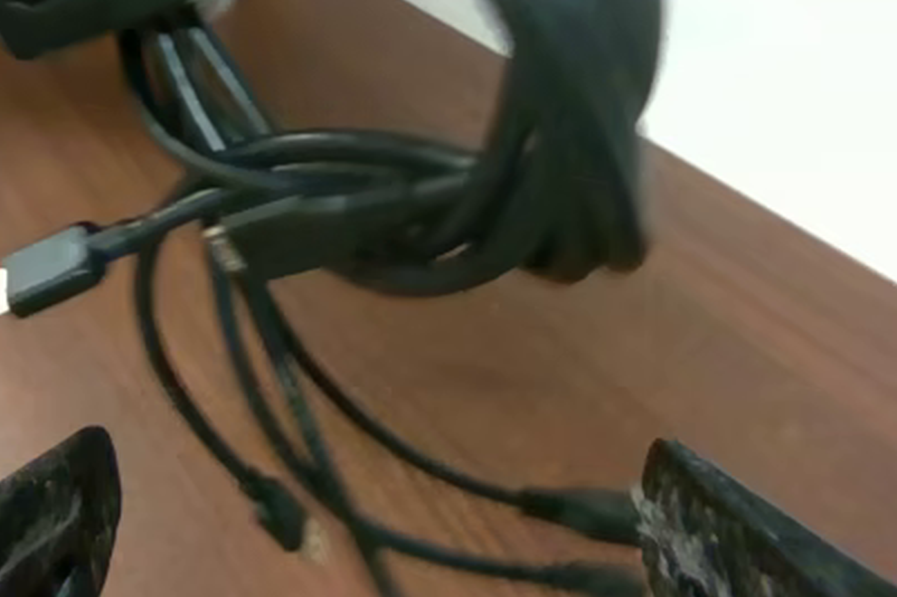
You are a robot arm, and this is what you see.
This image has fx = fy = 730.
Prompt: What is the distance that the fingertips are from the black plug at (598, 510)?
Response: 39 centimetres

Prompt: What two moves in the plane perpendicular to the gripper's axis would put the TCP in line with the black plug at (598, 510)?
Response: right: 13 centimetres, down: 27 centimetres

